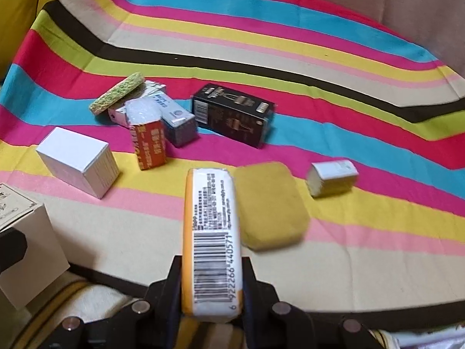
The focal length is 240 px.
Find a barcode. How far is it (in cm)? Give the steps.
Position in the image: (212, 238)
Endpoints: (193, 267), (226, 266)
Size in the image = sqrt((226 - 193)**2 + (267 - 266)**2) = 33 px
True size ~ 1.4 cm
Depth = focal length * true size / size in the image = 240 * 1.4 / 33 = 10.2 cm
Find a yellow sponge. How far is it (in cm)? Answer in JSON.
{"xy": [270, 203], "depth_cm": 17.1}
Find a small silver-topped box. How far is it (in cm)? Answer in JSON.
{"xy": [331, 176], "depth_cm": 19.2}
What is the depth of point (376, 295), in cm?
15.7
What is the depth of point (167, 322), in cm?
7.2
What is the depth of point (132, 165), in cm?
22.8
